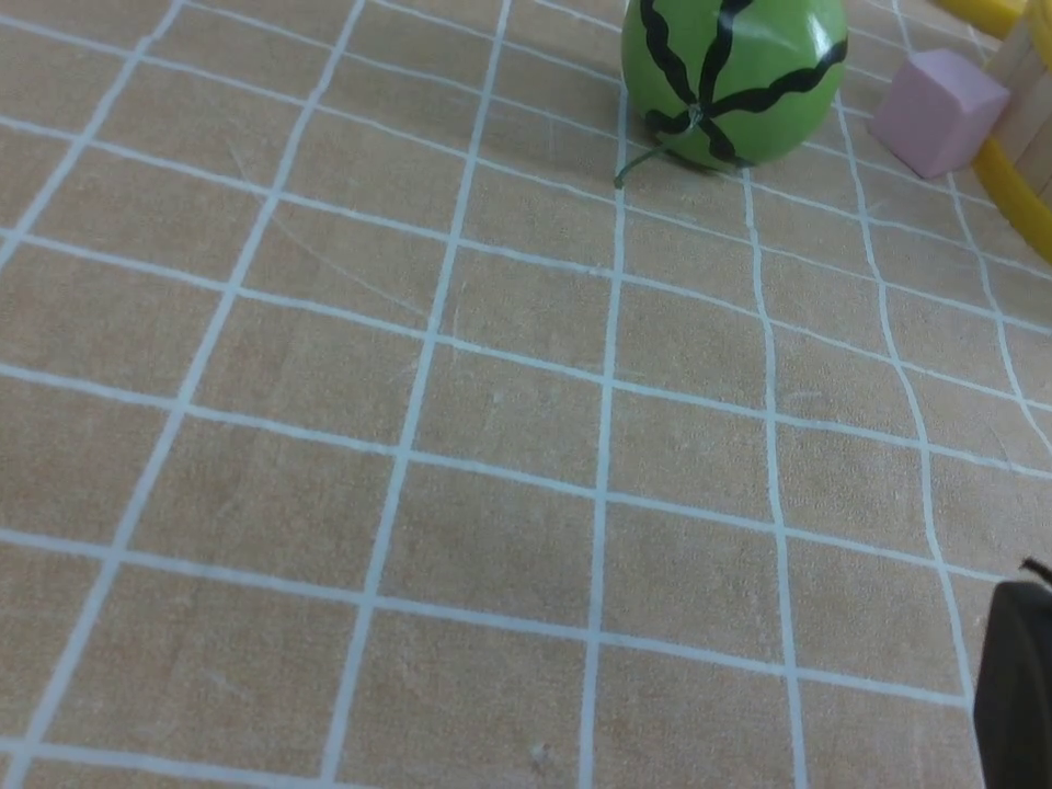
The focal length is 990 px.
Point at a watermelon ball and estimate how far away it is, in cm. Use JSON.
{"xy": [736, 76], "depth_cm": 30.2}
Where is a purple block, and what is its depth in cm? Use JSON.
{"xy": [937, 114], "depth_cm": 39.1}
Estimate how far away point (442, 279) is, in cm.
26.7
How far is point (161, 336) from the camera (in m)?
0.223
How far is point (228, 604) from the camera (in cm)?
18.8
